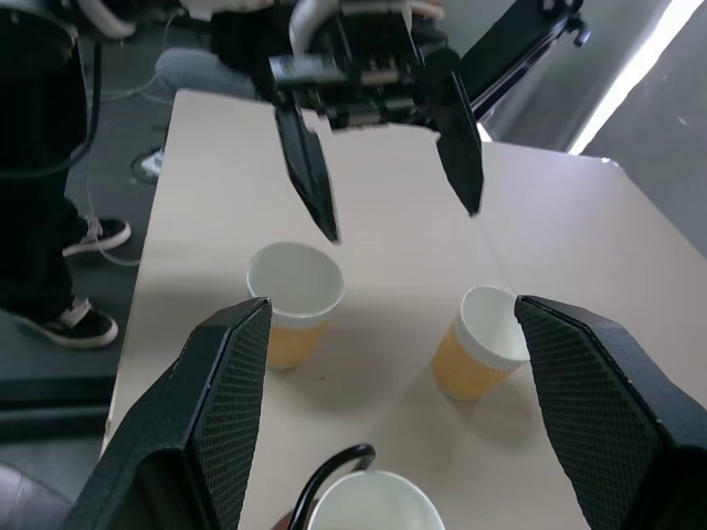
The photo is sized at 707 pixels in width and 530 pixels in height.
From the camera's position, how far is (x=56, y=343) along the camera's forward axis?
1.06 meters

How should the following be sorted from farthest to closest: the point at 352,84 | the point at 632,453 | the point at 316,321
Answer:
the point at 316,321, the point at 352,84, the point at 632,453

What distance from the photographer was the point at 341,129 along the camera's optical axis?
238 mm

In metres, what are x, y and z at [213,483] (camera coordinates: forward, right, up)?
(0.064, -0.020, -0.032)

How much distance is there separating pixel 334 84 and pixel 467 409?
0.973 feet

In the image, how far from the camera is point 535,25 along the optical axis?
1.00 m

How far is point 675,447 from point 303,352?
30.3 centimetres

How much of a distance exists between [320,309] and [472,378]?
0.450 ft

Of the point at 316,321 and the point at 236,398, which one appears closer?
the point at 236,398

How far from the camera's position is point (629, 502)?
64mm

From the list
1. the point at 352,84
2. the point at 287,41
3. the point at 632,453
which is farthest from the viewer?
the point at 287,41

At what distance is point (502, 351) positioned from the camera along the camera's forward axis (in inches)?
14.22

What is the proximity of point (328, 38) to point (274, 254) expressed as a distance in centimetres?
16.9

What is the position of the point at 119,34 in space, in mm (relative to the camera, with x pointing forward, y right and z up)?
(259, -138, 139)

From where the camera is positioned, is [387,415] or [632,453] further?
[387,415]

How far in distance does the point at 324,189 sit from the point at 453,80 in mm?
92

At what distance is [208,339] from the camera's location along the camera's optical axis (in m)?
0.08

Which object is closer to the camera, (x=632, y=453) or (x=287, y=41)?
(x=632, y=453)

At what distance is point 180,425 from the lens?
60 mm

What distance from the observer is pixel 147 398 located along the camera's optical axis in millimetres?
65

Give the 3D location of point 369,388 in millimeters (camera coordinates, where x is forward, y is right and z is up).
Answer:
(369, 18, -105)

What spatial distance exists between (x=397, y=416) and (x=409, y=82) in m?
0.26

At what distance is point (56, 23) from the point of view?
0.860 ft
